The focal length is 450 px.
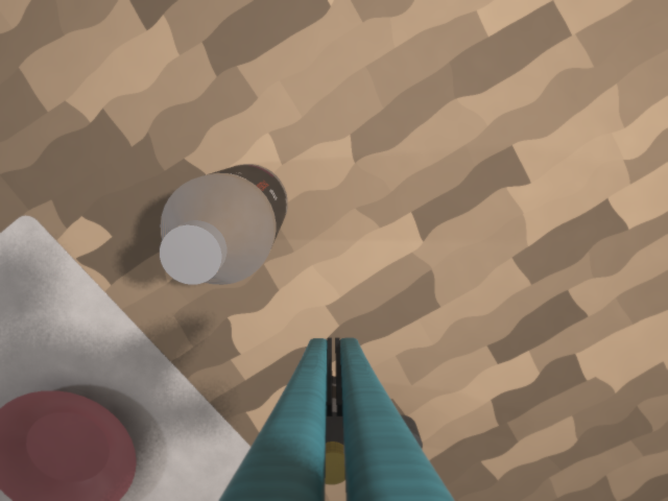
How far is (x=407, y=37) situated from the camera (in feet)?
1.229

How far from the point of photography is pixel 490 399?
1.510 ft

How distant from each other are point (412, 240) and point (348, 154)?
9.9cm

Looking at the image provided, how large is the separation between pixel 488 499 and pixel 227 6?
1.811ft

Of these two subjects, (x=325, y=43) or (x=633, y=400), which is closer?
(x=325, y=43)

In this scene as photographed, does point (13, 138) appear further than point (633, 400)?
No

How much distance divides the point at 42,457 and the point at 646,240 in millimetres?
633

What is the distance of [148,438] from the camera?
1.501 ft

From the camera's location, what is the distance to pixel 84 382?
440 millimetres

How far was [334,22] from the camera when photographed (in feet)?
1.215

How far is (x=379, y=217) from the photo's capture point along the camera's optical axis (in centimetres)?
41.1

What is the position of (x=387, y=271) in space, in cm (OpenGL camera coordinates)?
(5.1, -2.0, -42.4)

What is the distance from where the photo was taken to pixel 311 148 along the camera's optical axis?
394 mm

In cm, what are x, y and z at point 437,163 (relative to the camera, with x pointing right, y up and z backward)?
(9.3, 7.8, -40.1)

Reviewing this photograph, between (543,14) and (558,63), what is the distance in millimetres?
42

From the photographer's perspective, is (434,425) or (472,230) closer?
(472,230)

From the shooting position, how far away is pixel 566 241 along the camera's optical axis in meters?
0.422
